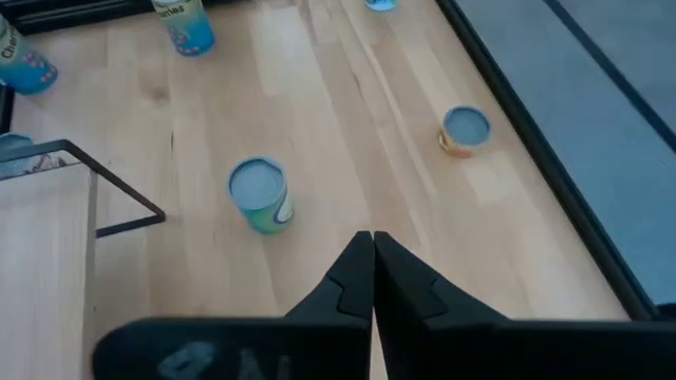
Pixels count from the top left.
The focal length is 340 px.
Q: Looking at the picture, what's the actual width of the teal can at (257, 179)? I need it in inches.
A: 2.3
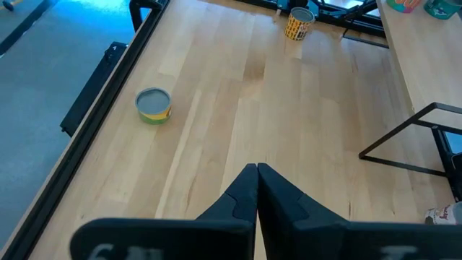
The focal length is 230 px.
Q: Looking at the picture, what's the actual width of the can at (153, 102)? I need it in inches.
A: 2.5
